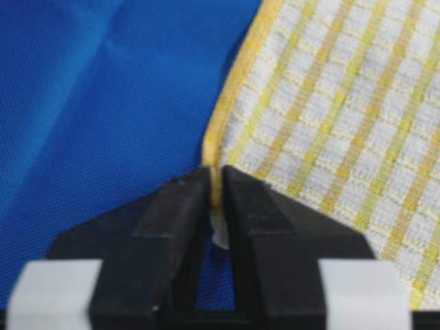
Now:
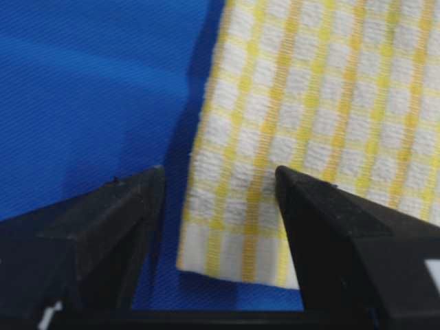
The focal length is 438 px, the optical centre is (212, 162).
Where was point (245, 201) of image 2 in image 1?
out of view
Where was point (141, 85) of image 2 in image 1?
out of view
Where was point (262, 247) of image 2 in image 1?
out of view
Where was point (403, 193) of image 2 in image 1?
out of view
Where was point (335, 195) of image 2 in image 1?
on the gripper
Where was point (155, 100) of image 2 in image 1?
out of view
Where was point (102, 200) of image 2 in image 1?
on the gripper
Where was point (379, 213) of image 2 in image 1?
on the gripper
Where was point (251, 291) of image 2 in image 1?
out of view
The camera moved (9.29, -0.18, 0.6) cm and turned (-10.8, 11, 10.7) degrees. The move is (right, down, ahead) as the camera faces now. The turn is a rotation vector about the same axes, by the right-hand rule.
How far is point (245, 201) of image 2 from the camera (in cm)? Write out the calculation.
Match in image 1: out of view, so can't triangulate
Estimated depth ≈ 16.0 cm
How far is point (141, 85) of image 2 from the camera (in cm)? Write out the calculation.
Match in image 1: out of view, so can't triangulate
Estimated depth ≈ 16.5 cm
